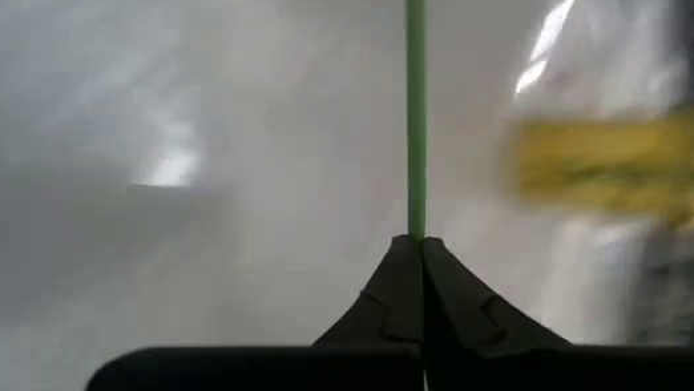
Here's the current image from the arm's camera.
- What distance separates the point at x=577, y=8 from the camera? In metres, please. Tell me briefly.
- 0.286 metres or so.
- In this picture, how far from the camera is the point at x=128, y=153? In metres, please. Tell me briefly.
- Depth: 0.112 metres.
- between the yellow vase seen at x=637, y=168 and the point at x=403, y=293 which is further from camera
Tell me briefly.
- The yellow vase seen at x=637, y=168 sits farther back.
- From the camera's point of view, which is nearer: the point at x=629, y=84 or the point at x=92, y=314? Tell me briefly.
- The point at x=92, y=314 sits closer.
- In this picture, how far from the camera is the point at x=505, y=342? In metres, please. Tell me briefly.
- Its depth is about 0.057 metres.
